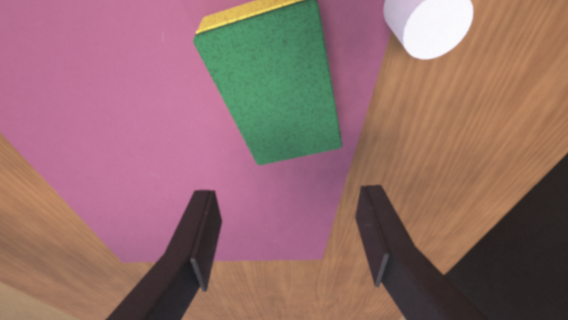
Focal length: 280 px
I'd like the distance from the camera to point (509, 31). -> Maybe 16.7 centimeters.
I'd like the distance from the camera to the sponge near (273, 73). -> Maybe 15.1 centimeters.
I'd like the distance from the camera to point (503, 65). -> Maybe 18.3 centimeters.
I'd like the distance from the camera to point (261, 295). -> Maybe 49.8 centimeters.
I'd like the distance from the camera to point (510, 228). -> Maybe 63.0 centimeters.
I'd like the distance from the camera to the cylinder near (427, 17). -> Maybe 12.6 centimeters.
